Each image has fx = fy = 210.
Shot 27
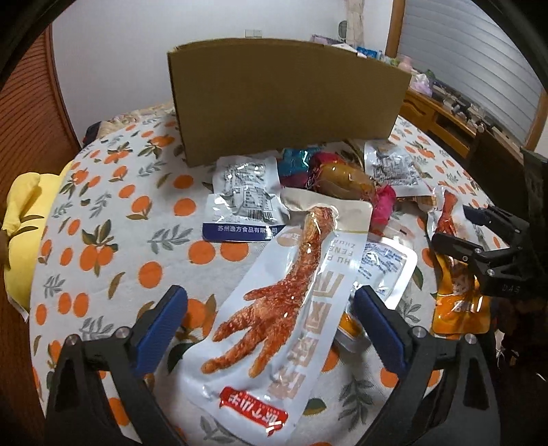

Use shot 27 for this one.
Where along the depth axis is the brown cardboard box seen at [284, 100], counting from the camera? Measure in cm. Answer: 18.1 centimeters
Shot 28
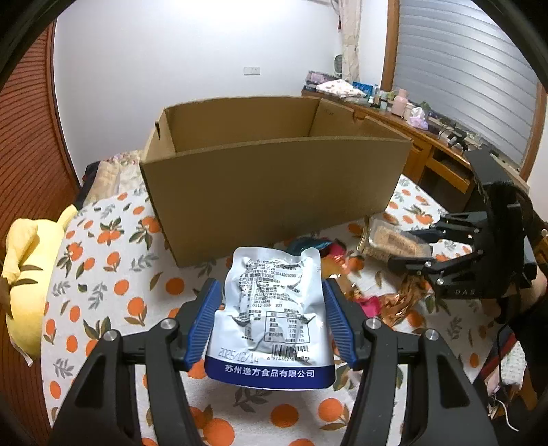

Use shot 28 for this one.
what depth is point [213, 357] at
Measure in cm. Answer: 8.3 centimeters
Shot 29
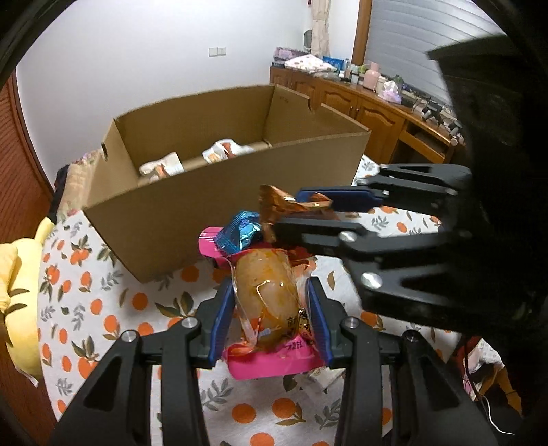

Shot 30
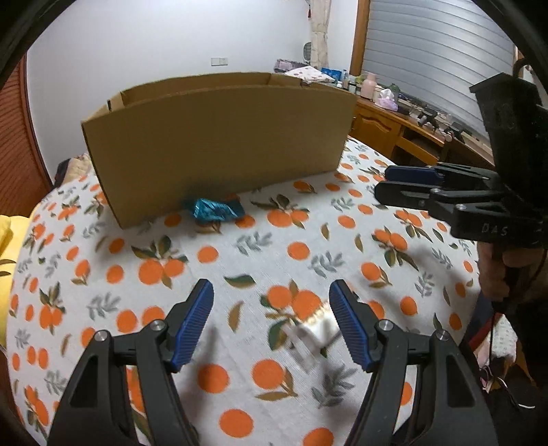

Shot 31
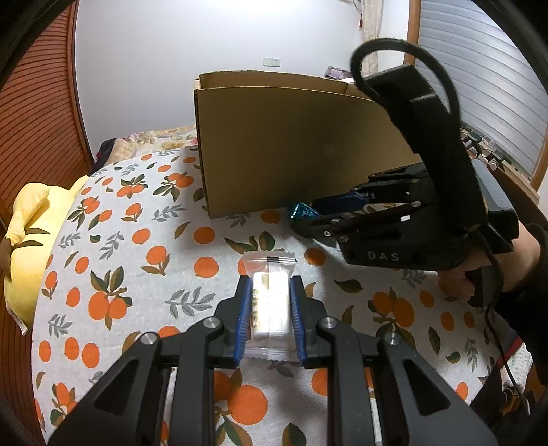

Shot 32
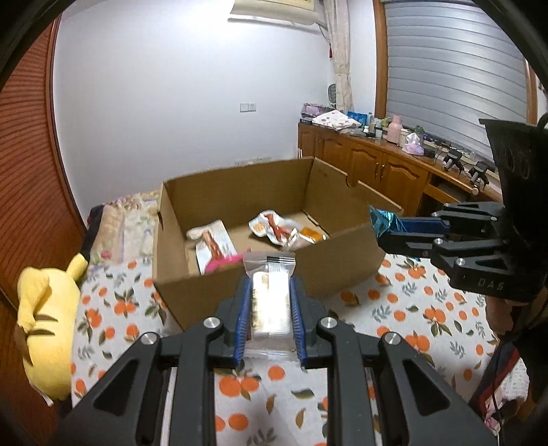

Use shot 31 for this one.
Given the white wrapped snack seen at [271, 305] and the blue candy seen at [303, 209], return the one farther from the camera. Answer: The blue candy
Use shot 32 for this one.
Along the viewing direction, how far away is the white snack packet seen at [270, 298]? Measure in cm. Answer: 11.3 centimeters
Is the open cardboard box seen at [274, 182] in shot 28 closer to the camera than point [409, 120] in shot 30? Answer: Yes
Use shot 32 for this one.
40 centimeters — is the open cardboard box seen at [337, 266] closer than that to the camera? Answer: Yes
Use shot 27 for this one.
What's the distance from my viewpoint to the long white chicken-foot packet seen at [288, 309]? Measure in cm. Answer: 10.7 centimeters
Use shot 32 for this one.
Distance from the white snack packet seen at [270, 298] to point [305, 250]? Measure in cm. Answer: 8.9 centimeters
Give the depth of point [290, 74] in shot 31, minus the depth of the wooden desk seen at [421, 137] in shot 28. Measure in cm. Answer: -68.2 centimeters
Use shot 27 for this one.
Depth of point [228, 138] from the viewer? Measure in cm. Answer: 19.6 centimeters
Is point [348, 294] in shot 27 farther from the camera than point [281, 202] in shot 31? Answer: No
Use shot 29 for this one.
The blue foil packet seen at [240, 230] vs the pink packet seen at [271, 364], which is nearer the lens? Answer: The pink packet
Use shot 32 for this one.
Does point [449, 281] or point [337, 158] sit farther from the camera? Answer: Point [337, 158]
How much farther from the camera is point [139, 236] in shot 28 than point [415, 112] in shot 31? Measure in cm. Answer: 16.6 centimeters
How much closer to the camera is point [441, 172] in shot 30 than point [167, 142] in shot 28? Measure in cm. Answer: 11.2 centimeters
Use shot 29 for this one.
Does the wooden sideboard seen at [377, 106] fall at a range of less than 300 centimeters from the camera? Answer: Yes
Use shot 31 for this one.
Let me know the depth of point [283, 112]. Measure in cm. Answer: 14.5 centimeters
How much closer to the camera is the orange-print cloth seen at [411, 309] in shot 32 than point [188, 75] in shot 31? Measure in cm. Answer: 116.2 centimeters
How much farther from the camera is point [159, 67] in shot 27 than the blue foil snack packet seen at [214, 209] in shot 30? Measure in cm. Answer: 106.5 centimeters
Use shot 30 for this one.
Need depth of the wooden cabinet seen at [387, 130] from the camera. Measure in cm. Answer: 112.1 centimeters
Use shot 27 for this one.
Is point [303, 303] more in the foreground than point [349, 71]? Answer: Yes
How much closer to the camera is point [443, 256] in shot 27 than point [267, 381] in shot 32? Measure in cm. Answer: 4.2 centimeters
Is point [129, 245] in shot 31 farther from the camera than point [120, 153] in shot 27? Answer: No
